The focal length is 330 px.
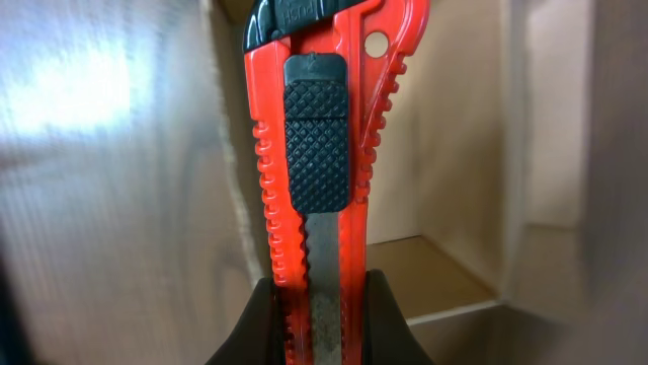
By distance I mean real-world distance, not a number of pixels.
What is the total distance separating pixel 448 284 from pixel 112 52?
275mm

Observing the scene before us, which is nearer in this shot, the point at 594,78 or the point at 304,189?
the point at 304,189

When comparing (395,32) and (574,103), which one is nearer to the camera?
(395,32)

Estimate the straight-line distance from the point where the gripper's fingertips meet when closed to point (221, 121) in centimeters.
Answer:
18.1

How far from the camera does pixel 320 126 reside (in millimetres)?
71

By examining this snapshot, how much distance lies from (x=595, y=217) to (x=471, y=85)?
0.610ft

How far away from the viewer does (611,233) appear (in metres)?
0.318

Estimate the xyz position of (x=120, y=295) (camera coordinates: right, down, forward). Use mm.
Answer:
(-157, 90, 255)

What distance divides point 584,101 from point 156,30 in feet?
1.146

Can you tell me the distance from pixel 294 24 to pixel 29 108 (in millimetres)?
245

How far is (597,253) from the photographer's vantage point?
320 mm

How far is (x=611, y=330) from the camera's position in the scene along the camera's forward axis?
343mm

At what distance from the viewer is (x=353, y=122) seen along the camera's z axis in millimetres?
73

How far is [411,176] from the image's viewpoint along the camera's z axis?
0.890ft

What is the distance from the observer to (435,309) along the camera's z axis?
7.76 inches

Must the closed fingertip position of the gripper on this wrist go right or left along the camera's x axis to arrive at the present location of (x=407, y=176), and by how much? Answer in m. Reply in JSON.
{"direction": "right", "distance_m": 0.071}

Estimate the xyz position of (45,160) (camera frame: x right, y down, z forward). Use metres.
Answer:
(-0.193, -0.014, 0.228)

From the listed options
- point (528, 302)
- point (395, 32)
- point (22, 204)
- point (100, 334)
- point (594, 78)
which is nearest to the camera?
point (395, 32)

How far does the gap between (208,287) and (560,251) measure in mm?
326

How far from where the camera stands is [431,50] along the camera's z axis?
9.99 inches

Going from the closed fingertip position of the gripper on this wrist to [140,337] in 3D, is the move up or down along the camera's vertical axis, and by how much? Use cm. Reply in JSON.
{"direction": "down", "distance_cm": 9.2}

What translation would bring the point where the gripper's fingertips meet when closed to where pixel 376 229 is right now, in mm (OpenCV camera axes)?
(46, 6, 179)

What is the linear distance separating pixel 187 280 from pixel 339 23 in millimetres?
249

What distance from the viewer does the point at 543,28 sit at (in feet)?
0.864

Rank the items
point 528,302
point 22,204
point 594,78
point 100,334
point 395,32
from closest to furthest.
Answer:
point 395,32 < point 22,204 < point 100,334 < point 594,78 < point 528,302

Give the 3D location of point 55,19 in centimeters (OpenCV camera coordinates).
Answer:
(-17.3, -10.5, 21.2)

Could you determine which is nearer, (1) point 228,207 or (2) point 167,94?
(2) point 167,94
